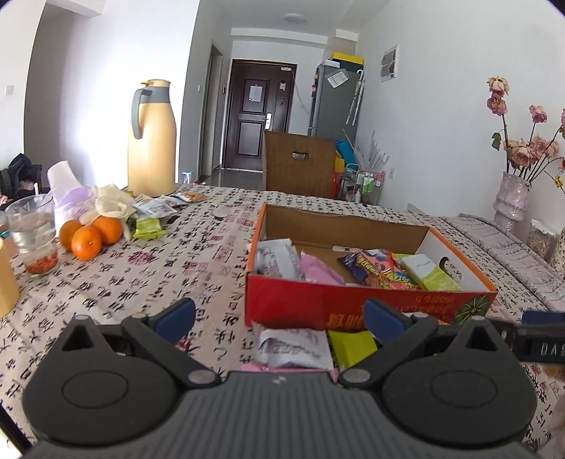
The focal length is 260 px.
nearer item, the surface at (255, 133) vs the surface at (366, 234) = surface at (366, 234)
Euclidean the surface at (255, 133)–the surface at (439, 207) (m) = 3.91
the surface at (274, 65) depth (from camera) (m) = 4.05
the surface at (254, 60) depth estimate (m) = 3.98
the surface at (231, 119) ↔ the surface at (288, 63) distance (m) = 1.48
